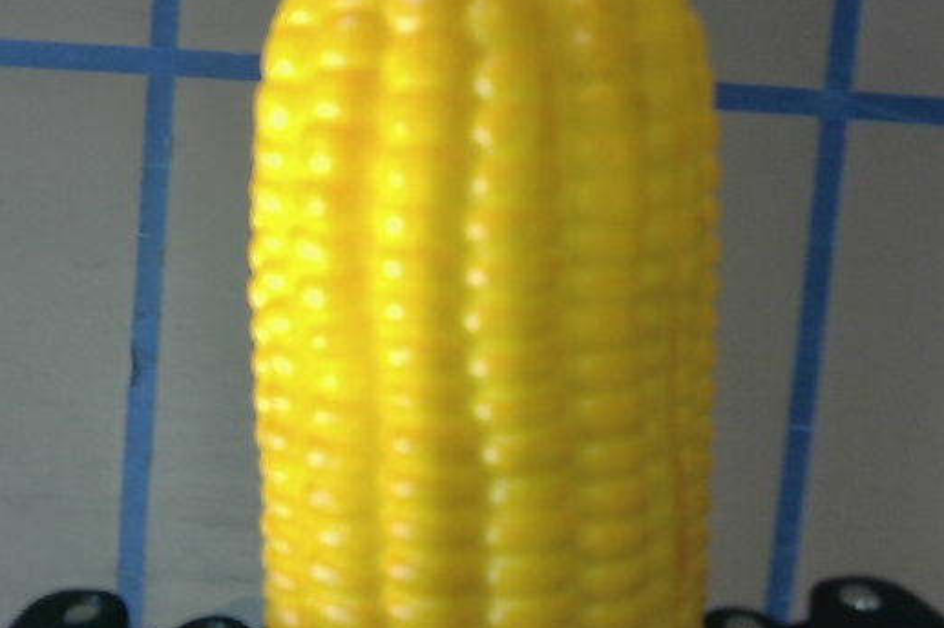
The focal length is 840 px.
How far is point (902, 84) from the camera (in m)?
0.293
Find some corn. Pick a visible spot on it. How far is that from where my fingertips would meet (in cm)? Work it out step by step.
Where the fingertips would meet: at (446, 548), depth ≈ 16.0 cm
Corn: at (482, 188), depth ≈ 8.4 cm
Forward = object depth − fingertip depth = 8.4 − 16.0 = -7.6 cm
Right of the fingertips ≈ -0.2 cm
Down from the fingertips ≈ -6.4 cm
Distance = √(forward² + right² + down²) = √((-7.6)² + (-0.2)² + (-6.4)²) = 9.9 cm
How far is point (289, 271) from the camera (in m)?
0.091
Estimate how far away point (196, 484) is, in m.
0.308
